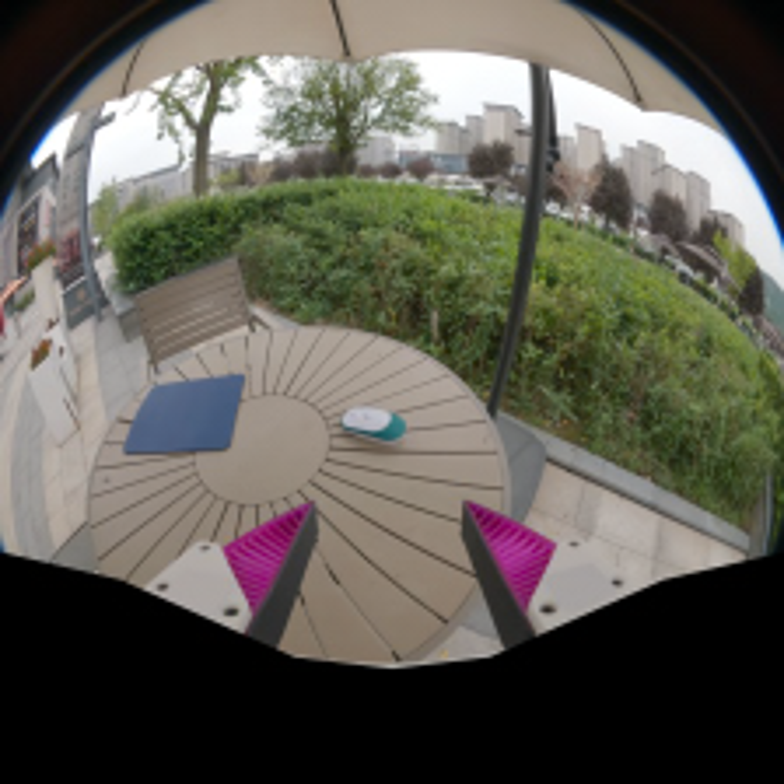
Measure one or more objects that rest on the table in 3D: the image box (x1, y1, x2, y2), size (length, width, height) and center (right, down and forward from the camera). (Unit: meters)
- white and teal mouse: [343, 406, 406, 444]; [0.100, 0.048, 0.030]; [-0.030, 0.054, 0.483] m

